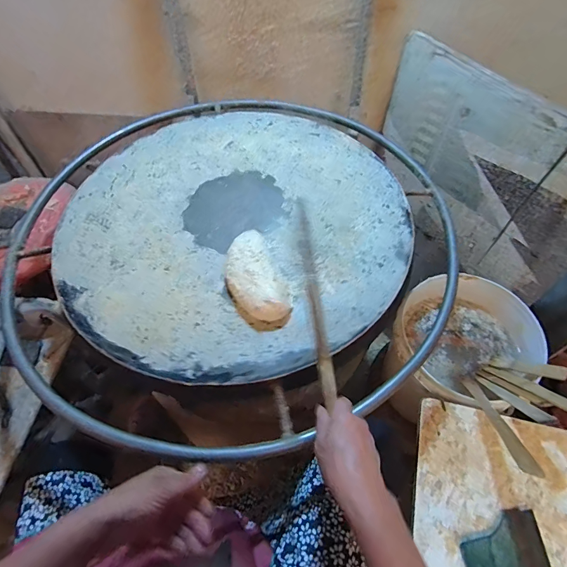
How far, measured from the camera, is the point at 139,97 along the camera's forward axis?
1.077 meters

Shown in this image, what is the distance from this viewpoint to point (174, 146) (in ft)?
2.584

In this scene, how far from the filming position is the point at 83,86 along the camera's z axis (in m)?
1.080

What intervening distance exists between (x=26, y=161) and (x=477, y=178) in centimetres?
137.1

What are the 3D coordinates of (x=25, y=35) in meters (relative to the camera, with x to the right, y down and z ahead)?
(-0.704, -0.677, 1.023)

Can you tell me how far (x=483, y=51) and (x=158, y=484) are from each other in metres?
1.136

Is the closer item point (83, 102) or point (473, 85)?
point (473, 85)

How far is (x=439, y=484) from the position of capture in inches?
22.60

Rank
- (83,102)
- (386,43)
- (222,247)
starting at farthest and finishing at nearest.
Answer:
(83,102) > (386,43) > (222,247)

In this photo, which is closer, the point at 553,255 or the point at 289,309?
the point at 289,309

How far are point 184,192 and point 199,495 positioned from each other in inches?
20.50

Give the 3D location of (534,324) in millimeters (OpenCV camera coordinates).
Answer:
(527, 86, 740)

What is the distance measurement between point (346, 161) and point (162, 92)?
0.632 metres

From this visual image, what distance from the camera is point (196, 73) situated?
3.224ft

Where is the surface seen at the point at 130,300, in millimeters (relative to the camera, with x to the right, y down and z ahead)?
(-243, 28, 583)

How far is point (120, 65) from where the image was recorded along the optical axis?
1.027m

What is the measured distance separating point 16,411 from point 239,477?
728 millimetres

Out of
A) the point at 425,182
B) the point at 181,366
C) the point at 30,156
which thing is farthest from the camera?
the point at 30,156

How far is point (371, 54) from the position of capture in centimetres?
90.1

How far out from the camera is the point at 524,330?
76.2 cm

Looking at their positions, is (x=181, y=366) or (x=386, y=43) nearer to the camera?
(x=181, y=366)

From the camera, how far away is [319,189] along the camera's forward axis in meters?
0.704

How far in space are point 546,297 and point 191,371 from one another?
1.131 m
